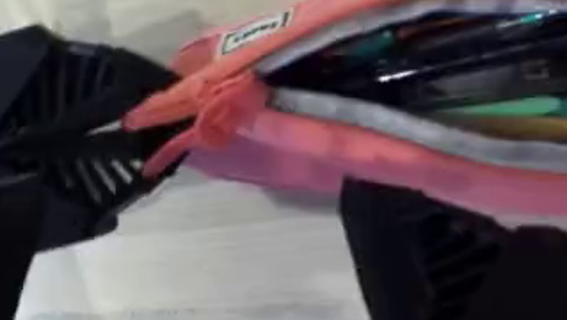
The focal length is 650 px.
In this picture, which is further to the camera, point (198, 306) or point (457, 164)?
point (198, 306)

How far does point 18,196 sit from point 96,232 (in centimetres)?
8.5

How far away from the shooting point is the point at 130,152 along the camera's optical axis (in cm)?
25.1

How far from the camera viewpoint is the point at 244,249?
359 millimetres

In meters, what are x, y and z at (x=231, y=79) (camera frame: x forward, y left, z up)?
(0.235, 0.019, 0.029)

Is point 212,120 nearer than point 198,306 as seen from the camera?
Yes

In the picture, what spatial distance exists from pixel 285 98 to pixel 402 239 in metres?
0.102

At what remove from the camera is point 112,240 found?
15.39 inches

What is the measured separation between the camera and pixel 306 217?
0.343 metres

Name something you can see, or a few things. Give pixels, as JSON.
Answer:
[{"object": "bag", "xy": [464, 120]}]

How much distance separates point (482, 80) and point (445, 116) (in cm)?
2.0

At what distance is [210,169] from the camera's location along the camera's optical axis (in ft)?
0.992

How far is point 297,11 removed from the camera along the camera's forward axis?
28.0cm

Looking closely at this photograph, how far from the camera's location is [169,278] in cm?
38.0

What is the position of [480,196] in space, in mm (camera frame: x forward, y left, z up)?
(242, -68, -13)

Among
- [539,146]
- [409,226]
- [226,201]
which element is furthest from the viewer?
[226,201]

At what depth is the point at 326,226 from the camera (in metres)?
0.339

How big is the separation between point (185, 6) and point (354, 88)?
0.400 feet
